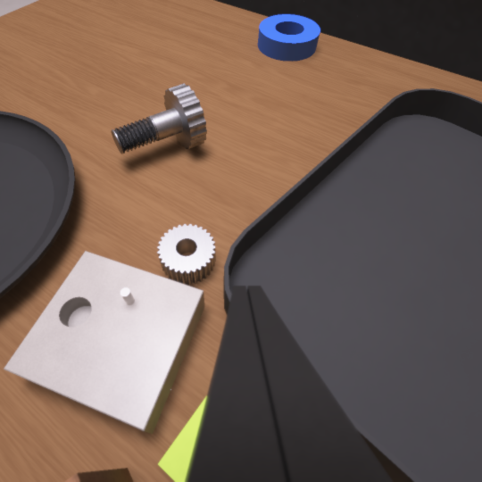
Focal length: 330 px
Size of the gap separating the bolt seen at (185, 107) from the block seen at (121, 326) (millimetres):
89 millimetres
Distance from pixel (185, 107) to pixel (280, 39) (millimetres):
180 millimetres
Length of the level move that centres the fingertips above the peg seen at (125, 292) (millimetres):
63 millimetres
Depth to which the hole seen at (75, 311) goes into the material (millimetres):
13 millimetres
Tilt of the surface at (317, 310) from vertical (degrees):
90 deg
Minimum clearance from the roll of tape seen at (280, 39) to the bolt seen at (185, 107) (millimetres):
147 millimetres
